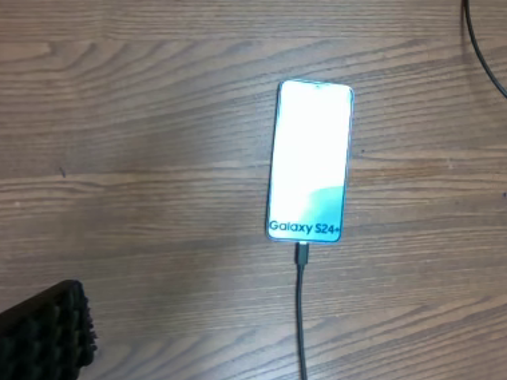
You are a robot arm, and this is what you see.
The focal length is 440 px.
How far do the fingertips need to slide left or right to match up with the phone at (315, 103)?
Right: 1.5 centimeters.

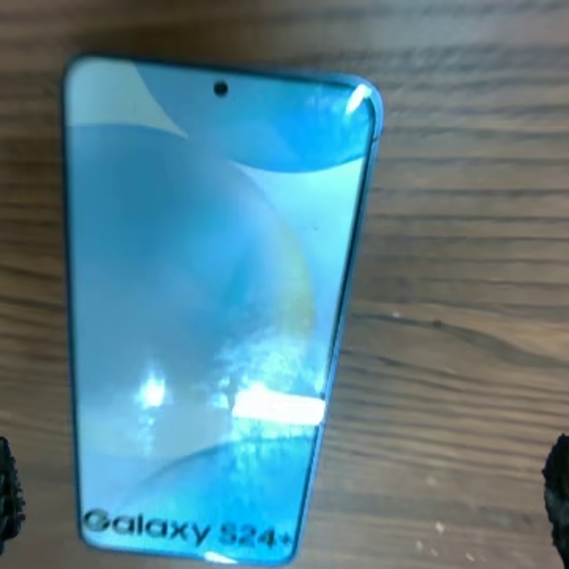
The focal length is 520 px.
How far do the fingertips need to slide left or right to match up with the phone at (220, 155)?
Left: 1.0 centimeters.

